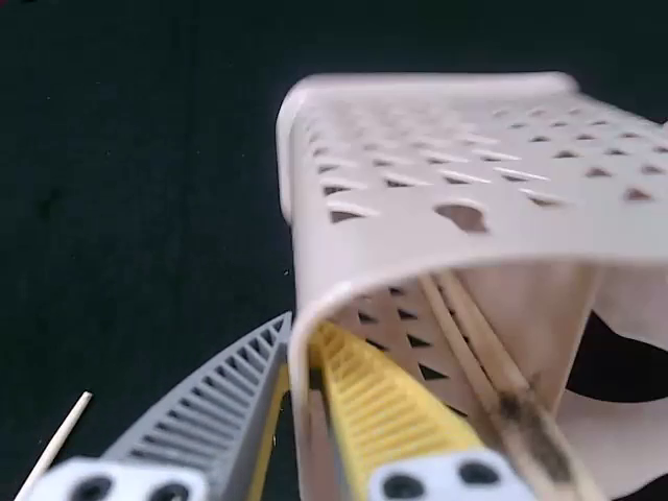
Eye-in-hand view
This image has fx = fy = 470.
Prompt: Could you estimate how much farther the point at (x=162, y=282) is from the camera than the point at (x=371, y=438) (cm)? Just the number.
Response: 17.5

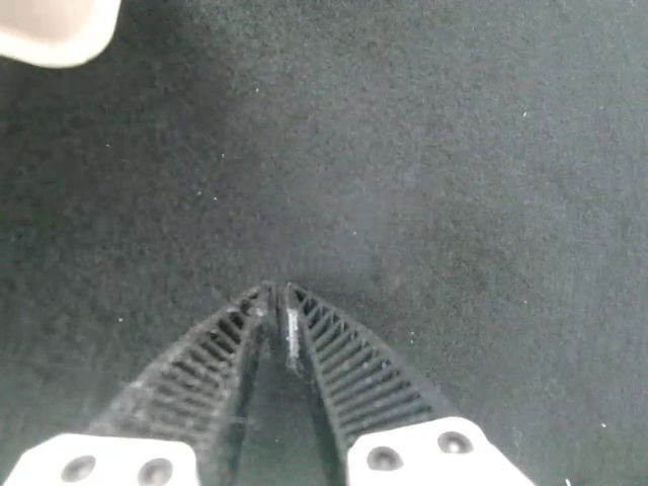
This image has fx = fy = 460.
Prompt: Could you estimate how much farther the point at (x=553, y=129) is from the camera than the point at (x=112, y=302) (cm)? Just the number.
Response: 6.0

